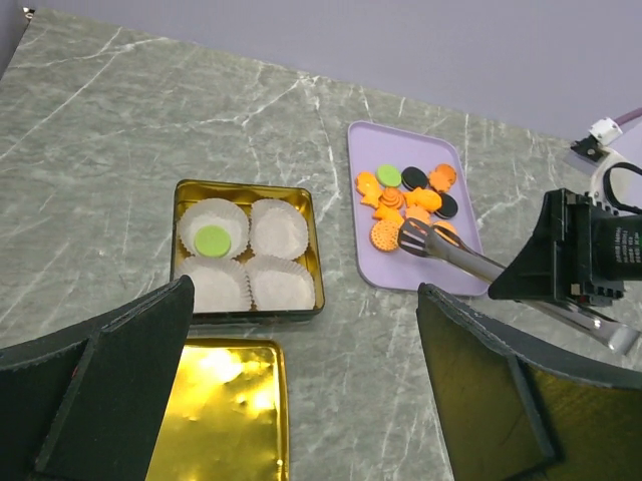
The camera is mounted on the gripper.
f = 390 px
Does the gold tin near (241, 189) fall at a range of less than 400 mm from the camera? no
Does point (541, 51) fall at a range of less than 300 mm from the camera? no
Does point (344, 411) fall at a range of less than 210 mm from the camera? no
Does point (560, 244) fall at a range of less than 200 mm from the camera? no
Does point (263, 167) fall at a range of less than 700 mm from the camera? yes
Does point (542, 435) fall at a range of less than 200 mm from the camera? yes
